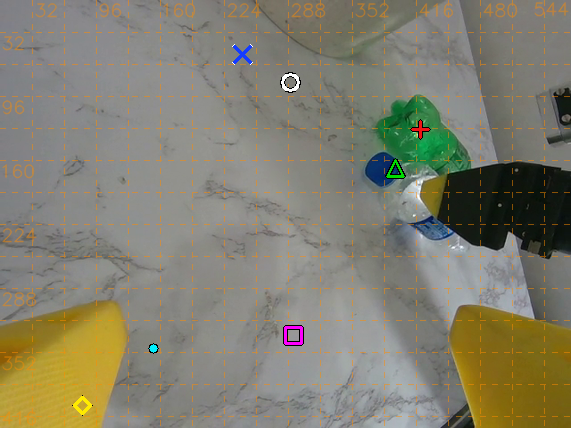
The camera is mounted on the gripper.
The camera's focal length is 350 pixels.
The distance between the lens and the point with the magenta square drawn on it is 269 millimetres.
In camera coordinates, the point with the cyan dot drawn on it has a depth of 205 millimetres.
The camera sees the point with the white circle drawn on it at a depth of 320 millimetres.
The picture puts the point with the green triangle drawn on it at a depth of 330 millimetres.
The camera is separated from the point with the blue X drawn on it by 291 millimetres.
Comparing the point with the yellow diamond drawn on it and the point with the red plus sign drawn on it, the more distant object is the point with the red plus sign drawn on it.
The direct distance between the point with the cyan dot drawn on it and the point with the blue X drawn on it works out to 234 millimetres.
